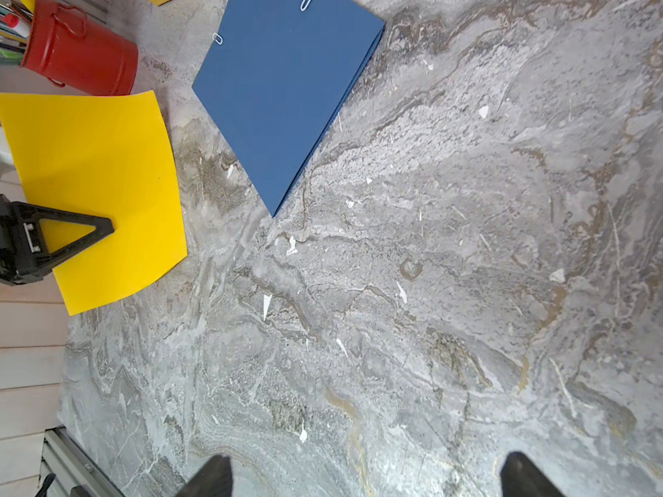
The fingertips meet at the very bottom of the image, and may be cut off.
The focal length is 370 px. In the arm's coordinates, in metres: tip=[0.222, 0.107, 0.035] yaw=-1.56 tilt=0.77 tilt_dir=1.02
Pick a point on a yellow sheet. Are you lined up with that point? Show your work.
Yellow sheet: pixel (90, 145)
Where the gripper would land, going straight down: (512, 364)
Gap right in the image ~ -0.411 m
Gap up in the image ~ 0.141 m
Image right, in the arm's axes = (cos(yaw), sin(yaw)) = (cos(-1.56), sin(-1.56)) = (0.011, -1.000)
Image up, in the arm's axes = (-sin(yaw), cos(yaw)) = (1.000, 0.011)
Move = gap right * image right + gap up * image up = -0.411 * (0.011, -1.000) + 0.141 * (1.000, 0.011) = (0.136, 0.413) m
New position = tip + move = (0.222, 0.107) + (0.136, 0.413) = (0.358, 0.520) m
Distance to move = sqrt(0.136**2 + 0.413**2) = 0.435 m
Lined up (within 0.02 m)? 0.435 >= 0.02, so no
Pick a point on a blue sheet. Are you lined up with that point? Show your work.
Blue sheet: pixel (275, 79)
Where the gripper would land, going straight down: (512, 364)
Gap right in the image ~ -0.207 m
Gap up in the image ~ 0.178 m
Image right, in the arm's axes = (cos(yaw), sin(yaw)) = (cos(-1.56), sin(-1.56)) = (0.011, -1.000)
Image up, in the arm's axes = (-sin(yaw), cos(yaw)) = (1.000, 0.011)
Move = gap right * image right + gap up * image up = -0.207 * (0.011, -1.000) + 0.178 * (1.000, 0.011) = (0.176, 0.209) m
New position = tip + move = (0.222, 0.107) + (0.176, 0.209) = (0.398, 0.316) m
Distance to move = sqrt(0.176**2 + 0.209**2) = 0.273 m
Lined up (within 0.02 m)? 0.273 >= 0.02, so no
